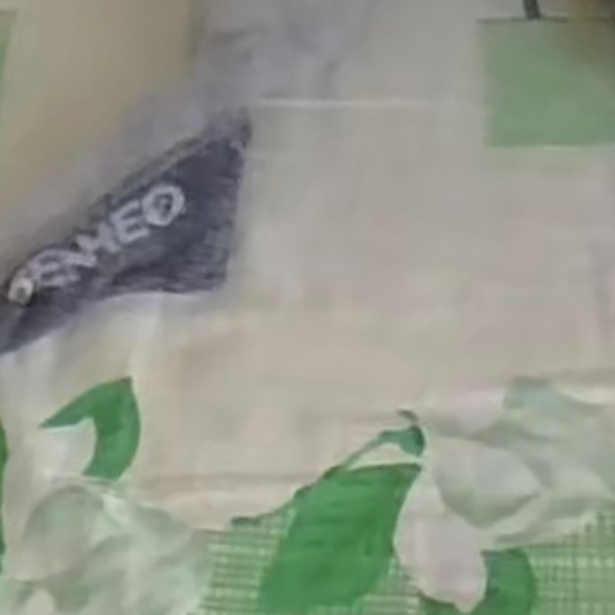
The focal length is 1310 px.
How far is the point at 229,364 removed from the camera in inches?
21.35

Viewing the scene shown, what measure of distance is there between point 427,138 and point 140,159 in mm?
133

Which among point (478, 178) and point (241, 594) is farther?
point (478, 178)

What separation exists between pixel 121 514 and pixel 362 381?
110 millimetres

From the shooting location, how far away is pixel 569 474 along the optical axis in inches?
19.09

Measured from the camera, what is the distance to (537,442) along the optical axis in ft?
1.632

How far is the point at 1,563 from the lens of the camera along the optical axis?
0.491m

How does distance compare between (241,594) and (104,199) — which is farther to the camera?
(104,199)

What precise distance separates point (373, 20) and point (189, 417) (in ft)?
0.804

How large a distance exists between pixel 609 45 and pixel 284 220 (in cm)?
18.9

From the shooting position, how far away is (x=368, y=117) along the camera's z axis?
62.6cm

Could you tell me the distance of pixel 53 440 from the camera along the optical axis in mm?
525

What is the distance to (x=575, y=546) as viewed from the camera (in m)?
0.464

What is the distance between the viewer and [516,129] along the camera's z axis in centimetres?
61.1

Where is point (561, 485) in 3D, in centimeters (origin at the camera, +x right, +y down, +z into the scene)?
(9.5, 6.7, 48.3)

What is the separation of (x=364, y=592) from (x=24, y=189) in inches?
10.21

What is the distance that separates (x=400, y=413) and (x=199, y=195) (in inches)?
5.28

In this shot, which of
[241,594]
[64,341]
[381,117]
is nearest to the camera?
[241,594]

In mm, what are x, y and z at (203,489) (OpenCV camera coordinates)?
(-39, 70, 502)

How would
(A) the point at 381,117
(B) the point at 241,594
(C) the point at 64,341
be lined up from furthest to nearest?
(A) the point at 381,117, (C) the point at 64,341, (B) the point at 241,594

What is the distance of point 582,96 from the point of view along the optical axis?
0.619 meters

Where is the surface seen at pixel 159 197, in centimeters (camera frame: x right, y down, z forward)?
(-6.4, -4.7, 57.5)
